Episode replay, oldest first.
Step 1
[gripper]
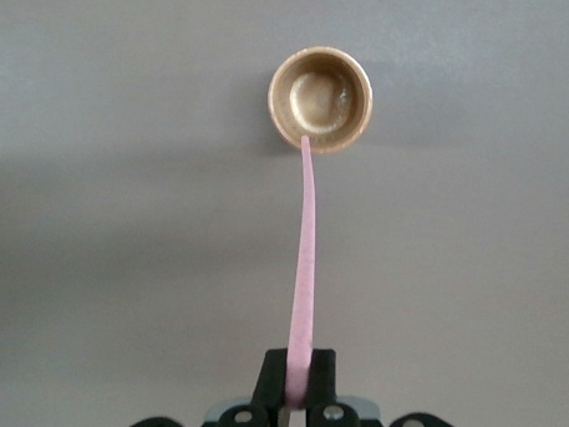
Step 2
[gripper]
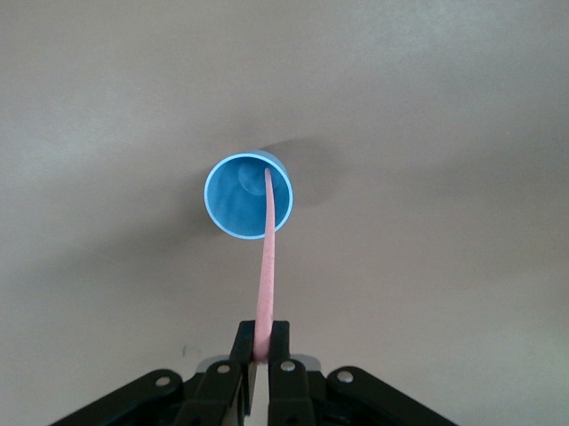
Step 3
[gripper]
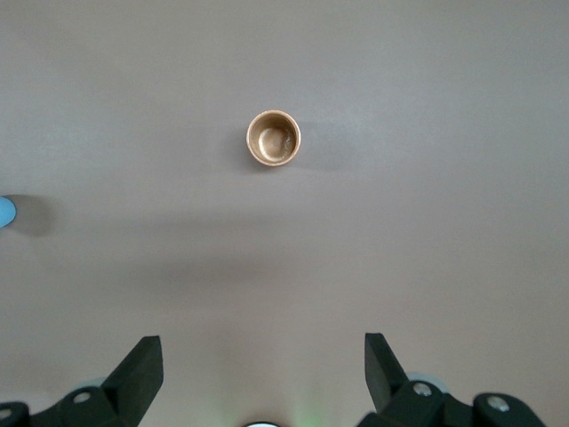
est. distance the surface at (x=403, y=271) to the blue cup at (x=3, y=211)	76 centimetres
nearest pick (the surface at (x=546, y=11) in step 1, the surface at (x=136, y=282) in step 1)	the surface at (x=546, y=11) in step 1
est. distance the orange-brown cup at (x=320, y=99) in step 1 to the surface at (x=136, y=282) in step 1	28 centimetres
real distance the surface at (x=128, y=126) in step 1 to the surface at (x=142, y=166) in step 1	4 centimetres
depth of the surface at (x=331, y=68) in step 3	61 centimetres
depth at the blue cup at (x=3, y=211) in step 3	62 centimetres
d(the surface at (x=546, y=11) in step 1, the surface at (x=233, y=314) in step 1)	45 centimetres
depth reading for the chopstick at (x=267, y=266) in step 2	18 centimetres
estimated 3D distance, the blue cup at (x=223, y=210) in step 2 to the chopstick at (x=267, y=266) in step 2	17 centimetres
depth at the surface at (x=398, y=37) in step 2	36 centimetres
